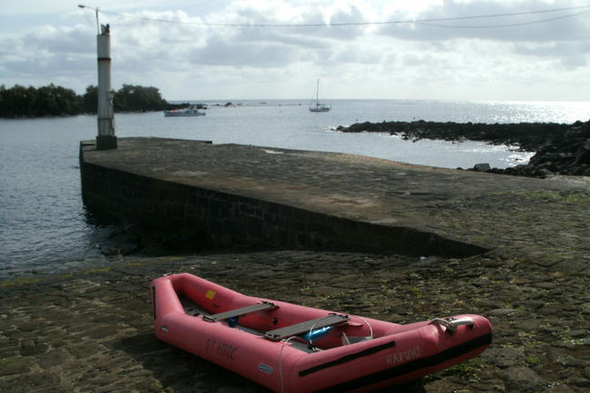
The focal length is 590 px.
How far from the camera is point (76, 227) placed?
13.5m

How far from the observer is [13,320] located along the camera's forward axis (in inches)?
215

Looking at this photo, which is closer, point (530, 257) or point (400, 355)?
point (400, 355)

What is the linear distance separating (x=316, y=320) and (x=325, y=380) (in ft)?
2.32

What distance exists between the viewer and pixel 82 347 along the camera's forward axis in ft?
14.8

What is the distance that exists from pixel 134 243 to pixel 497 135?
129ft

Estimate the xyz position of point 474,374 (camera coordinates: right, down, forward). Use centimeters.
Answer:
(104, 103, 341)

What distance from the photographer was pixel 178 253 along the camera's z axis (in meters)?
9.90

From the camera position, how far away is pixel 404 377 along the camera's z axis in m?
3.18

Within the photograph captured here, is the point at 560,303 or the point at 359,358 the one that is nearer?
the point at 359,358

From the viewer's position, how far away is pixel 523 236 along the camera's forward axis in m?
6.15

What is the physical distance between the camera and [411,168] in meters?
13.4

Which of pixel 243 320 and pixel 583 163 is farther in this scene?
pixel 583 163

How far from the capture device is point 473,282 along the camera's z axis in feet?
16.6

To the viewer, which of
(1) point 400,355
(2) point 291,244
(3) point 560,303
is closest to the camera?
(1) point 400,355

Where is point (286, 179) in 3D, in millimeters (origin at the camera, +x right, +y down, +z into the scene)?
(-169, -328, 11477)

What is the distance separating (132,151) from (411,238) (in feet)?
46.8

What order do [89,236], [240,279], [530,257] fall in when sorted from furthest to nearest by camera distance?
[89,236] → [240,279] → [530,257]

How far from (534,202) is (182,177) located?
703 cm

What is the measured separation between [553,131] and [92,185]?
118ft

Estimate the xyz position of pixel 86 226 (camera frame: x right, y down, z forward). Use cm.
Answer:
(-487, 69, 1372)

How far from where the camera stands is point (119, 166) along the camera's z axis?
15344 mm

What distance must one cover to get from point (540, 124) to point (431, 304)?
49.4 meters
